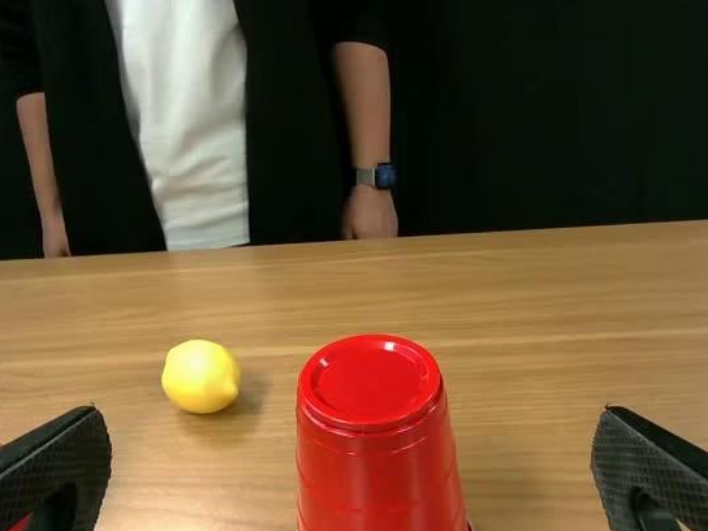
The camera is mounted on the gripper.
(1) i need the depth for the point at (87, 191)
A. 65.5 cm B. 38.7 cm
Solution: A
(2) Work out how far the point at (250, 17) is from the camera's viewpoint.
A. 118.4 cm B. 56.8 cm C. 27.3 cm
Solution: B
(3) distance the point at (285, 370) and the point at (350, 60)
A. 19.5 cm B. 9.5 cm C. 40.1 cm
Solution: C
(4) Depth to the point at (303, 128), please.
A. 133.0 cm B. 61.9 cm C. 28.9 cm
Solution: B
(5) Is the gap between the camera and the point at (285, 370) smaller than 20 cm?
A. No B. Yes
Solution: A
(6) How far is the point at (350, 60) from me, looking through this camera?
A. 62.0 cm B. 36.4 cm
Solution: A
